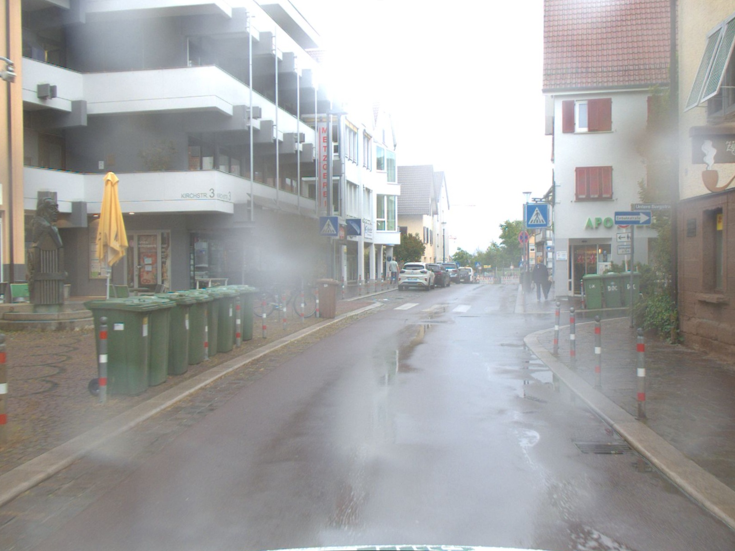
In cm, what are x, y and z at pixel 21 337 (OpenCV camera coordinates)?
(-692, 117, 1494)

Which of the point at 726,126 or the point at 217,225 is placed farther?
the point at 217,225

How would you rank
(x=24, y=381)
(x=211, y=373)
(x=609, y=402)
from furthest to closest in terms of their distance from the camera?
(x=211, y=373) > (x=24, y=381) > (x=609, y=402)

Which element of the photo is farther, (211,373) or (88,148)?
(88,148)

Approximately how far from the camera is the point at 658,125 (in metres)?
25.4

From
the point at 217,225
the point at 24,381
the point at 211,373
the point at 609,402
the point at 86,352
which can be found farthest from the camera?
the point at 217,225

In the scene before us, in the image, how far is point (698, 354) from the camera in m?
12.3

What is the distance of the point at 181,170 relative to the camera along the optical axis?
2827 cm

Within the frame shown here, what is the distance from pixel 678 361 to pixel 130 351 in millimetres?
8437

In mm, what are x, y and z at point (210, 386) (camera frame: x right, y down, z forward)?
(-2038, 1373, 9637)

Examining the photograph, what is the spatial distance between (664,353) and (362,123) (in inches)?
1595

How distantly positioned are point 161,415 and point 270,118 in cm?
2554

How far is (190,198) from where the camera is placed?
26558 mm

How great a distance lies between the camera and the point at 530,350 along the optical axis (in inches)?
555

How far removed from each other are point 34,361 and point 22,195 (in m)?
14.8

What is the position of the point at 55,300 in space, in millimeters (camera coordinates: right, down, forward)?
(-6899, 530, 16485)

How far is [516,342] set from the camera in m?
15.7

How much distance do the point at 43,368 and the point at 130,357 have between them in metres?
2.81

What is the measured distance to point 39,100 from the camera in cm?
2570

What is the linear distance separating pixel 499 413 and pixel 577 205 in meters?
23.2

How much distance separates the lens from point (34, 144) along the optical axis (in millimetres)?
27840

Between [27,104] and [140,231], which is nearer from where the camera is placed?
[27,104]

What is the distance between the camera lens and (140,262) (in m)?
28.8
